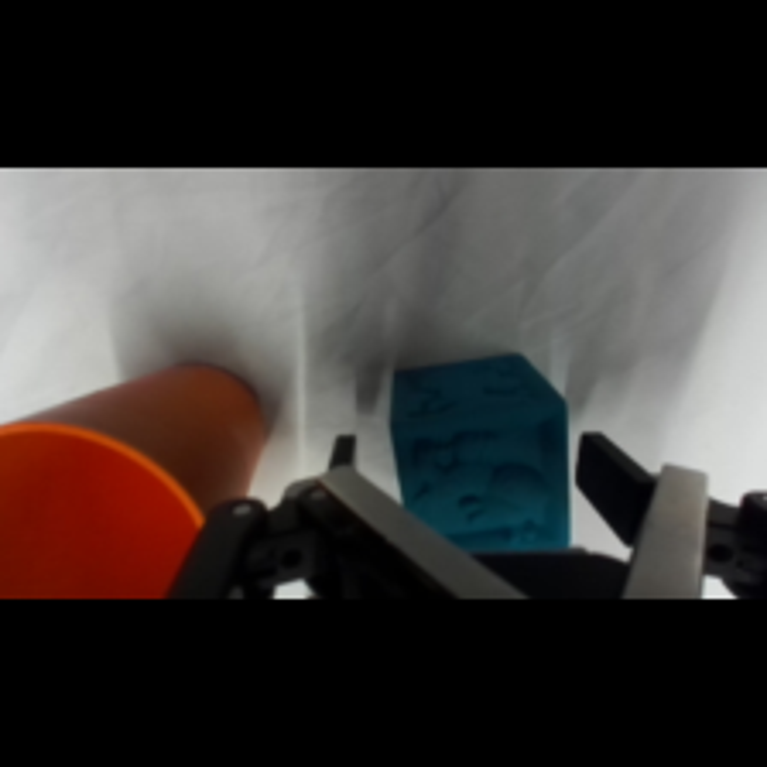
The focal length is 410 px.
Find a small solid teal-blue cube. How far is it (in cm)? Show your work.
Location: (481, 457)
Endpoints: (396, 457), (567, 451)
Size in pixels = √((567 - 396)² + (457 - 451)²) = 171 px
Physical size ≈ 5.3 cm
Depth = focal length · physical size / size in pixels = 410 · 5.3 / 171 = 12.7 cm
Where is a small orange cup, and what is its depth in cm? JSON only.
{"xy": [121, 484], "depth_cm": 17.0}
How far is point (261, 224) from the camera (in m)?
0.16
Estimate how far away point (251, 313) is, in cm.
17.0
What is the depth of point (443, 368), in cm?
17.0
